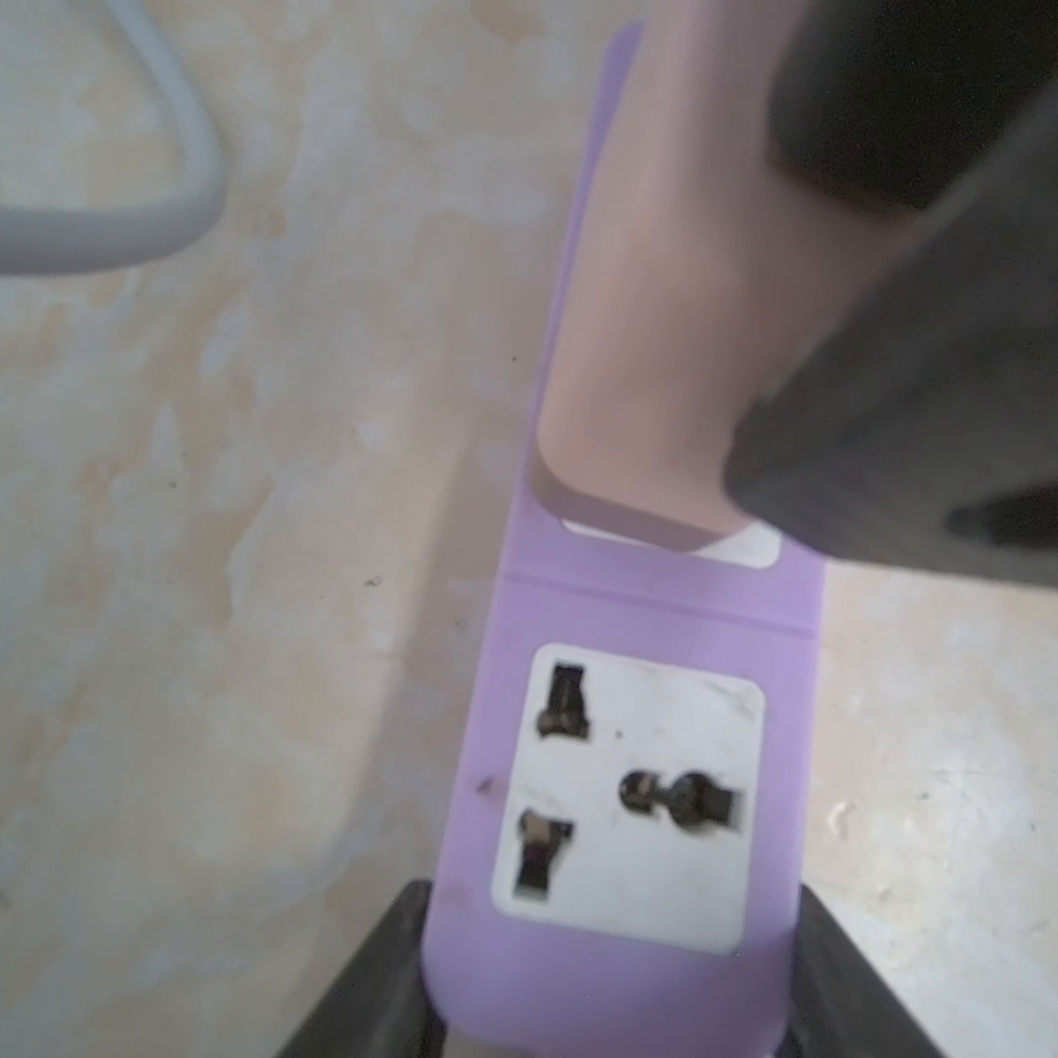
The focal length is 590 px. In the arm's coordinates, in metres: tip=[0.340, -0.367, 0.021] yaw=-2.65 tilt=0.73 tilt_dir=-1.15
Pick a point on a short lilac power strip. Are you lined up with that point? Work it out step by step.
Short lilac power strip: pixel (611, 916)
Going straight down, the gripper lands at: (578, 876)
Gap right in the picture ≈ 0.002 m
Gap up in the picture ≈ 0.002 m
Picture right, in the arm's axes = (cos(yaw), sin(yaw)) = (cos(-2.65), sin(-2.65)) = (-0.882, -0.472)
Picture up, in the arm's axes = (-sin(yaw), cos(yaw)) = (0.472, -0.882)
Move = gap right * picture right + gap up * picture up = 0.002 * (-0.882, -0.472) + 0.002 * (0.472, -0.882) = (-0.001, -0.003) m
Target = tip + move = (0.340, -0.367) + (-0.001, -0.003) = (0.339, -0.370) m
Distance to move = sqrt((-0.001)^2 + (-0.003)^2) = 0.003 m
Lined up (within 0.02 m)? 0.003 < 0.02, so yes
